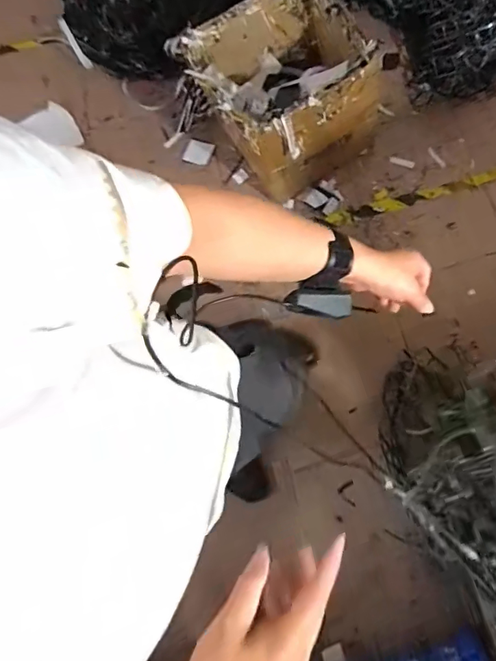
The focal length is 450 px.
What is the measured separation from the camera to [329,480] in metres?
1.264

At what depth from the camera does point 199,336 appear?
55.3cm

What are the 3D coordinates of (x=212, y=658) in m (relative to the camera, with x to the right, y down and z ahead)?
(-0.017, 0.228, 0.411)

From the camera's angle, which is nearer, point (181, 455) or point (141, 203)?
point (141, 203)

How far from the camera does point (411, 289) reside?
520 millimetres

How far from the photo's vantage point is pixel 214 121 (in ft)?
4.462

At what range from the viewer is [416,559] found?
121.1cm

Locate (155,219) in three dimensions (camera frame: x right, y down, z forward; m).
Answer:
(-0.063, -0.084, 0.330)

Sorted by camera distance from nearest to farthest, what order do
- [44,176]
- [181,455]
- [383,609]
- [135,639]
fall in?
1. [44,176]
2. [135,639]
3. [181,455]
4. [383,609]

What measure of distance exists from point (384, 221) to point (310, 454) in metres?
0.668

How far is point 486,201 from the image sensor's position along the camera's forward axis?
46.93 inches

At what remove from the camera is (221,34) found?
1.045 m

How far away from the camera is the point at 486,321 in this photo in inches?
49.06

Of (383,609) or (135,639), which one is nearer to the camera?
(135,639)

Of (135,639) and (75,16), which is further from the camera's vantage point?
(75,16)

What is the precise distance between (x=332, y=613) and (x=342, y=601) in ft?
0.103

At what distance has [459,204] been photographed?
120.9 centimetres

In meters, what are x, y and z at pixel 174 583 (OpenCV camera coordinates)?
(-0.050, 0.190, 0.441)

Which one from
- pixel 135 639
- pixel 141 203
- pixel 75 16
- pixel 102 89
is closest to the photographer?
pixel 141 203

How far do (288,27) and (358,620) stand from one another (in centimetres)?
148.9

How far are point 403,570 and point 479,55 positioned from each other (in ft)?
4.547

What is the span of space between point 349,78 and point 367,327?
0.673m

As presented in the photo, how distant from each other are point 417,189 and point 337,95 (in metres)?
0.452
